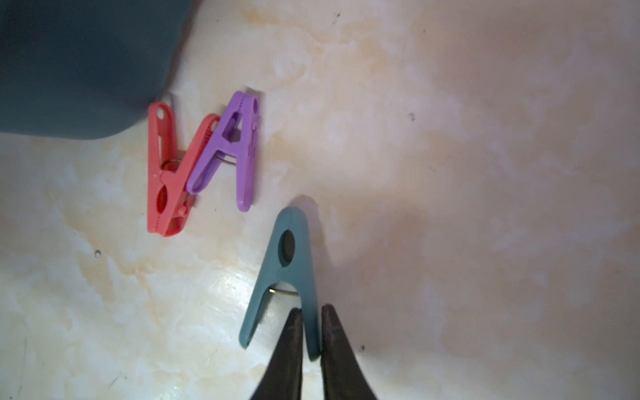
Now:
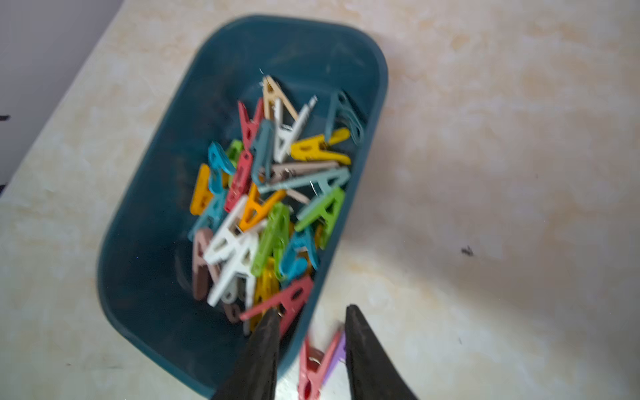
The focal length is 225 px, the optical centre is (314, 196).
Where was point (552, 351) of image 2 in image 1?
[544, 114]
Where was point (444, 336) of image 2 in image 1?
[387, 108]
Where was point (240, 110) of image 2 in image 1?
out of view
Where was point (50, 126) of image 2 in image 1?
out of view
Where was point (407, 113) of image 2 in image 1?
out of view
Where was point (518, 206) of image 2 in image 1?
out of view
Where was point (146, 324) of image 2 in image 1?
out of view
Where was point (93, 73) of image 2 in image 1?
out of view
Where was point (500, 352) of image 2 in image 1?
[469, 123]
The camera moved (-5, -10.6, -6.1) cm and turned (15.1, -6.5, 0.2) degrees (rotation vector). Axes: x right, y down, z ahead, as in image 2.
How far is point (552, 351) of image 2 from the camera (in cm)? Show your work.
Same point in image 1: (544, 114)
Lens distortion: small, but non-square pixels can throw off triangulation
Depth ~ 15.1 cm
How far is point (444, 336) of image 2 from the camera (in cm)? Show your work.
Same point in image 1: (387, 108)
Lens distortion: small, but non-square pixels can throw off triangulation
Depth ~ 16.4 cm
